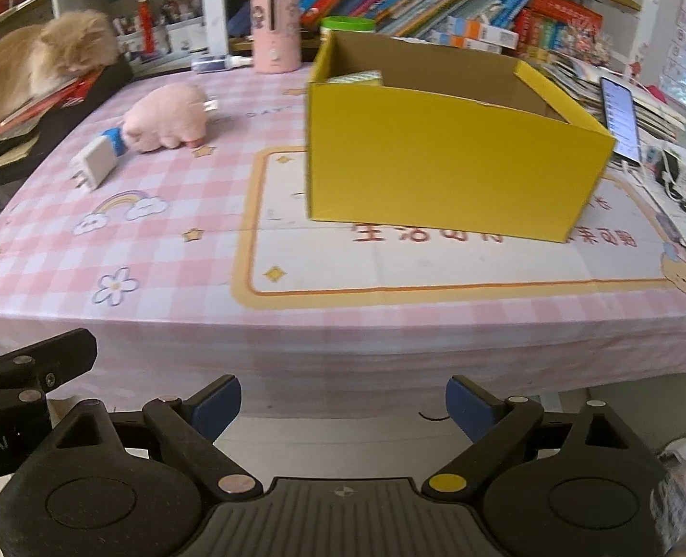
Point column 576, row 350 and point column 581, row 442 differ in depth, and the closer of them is point column 581, row 442.
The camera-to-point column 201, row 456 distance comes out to six centimetres.
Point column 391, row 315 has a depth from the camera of twenty-four centimetres.
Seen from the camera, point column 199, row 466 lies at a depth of six centimetres.
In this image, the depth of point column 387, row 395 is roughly twenty-nine centimetres.
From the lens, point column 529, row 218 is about twenty-eight centimetres away.
